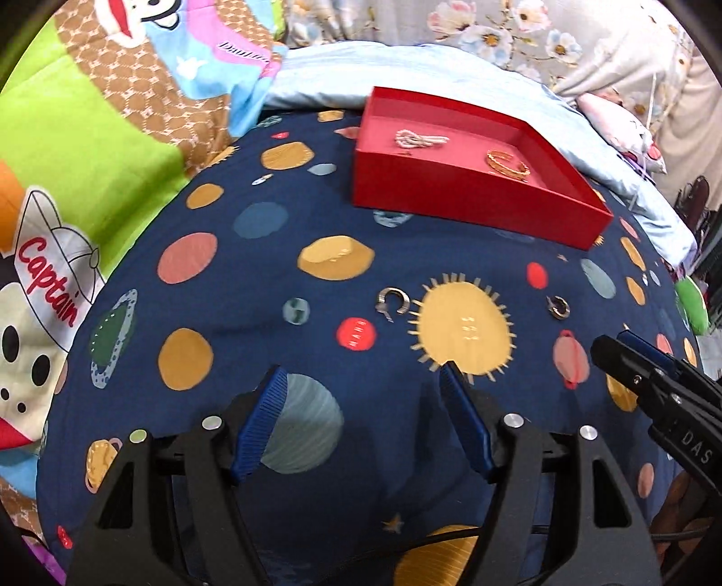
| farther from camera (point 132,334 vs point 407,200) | point 407,200 |
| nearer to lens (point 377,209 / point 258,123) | point 377,209 |
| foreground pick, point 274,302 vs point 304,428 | point 304,428 |
